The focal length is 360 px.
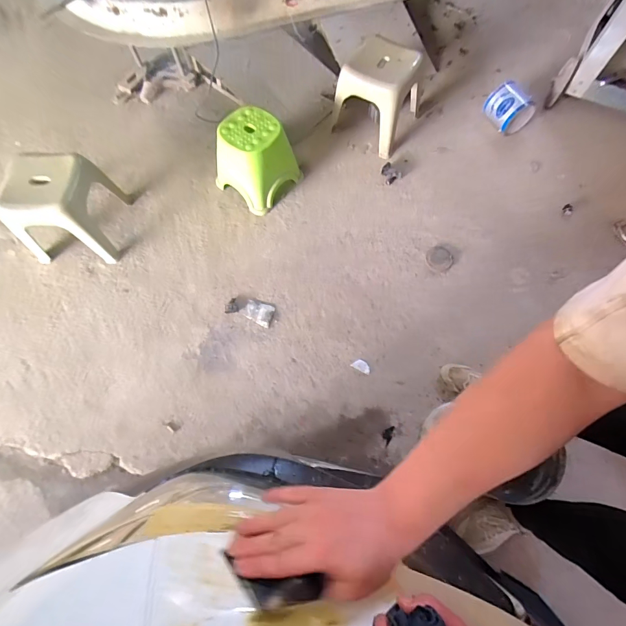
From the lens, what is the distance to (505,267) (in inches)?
58.23

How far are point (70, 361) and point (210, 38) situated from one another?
4.237ft

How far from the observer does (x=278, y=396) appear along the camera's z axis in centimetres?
130.0

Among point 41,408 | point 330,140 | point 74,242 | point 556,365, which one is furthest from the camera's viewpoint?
point 330,140

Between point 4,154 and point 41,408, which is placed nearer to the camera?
point 41,408

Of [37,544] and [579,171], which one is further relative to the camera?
[579,171]

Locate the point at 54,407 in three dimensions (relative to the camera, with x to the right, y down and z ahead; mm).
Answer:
(-924, 338, 1291)

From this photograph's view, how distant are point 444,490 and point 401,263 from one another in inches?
46.21

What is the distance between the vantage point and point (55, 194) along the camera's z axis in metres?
1.272

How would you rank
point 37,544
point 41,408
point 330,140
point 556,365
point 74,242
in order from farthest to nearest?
1. point 330,140
2. point 74,242
3. point 41,408
4. point 37,544
5. point 556,365

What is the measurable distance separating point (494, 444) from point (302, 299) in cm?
112.7

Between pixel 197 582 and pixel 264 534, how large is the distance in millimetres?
71

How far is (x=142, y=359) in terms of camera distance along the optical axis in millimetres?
1342

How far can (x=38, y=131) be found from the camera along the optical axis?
70.17 inches

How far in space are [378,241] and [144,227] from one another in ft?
3.281

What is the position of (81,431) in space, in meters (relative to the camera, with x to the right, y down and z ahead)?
(-0.808, 0.412, 1.257)

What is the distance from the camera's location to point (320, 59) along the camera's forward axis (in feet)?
6.085

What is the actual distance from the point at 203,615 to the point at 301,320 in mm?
1105

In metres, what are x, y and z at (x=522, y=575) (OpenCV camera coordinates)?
(0.654, 0.817, 1.124)

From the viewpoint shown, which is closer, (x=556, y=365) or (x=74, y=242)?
(x=556, y=365)

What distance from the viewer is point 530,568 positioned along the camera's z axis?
44.24 inches

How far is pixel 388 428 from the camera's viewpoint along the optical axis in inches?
49.03

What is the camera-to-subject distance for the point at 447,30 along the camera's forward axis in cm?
187.0
